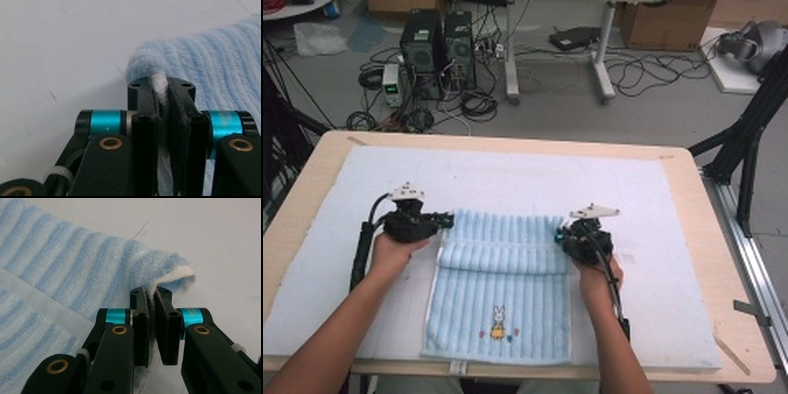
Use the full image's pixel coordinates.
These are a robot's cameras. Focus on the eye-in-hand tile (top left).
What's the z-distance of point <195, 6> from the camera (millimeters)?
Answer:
224 millimeters
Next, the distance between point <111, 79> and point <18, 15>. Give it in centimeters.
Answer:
7.5 centimeters
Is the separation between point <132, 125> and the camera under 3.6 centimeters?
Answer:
no
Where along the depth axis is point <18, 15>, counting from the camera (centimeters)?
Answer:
17.3 centimeters
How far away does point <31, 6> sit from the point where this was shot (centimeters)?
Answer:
18.1 centimeters
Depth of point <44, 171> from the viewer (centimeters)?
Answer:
12.3 centimeters
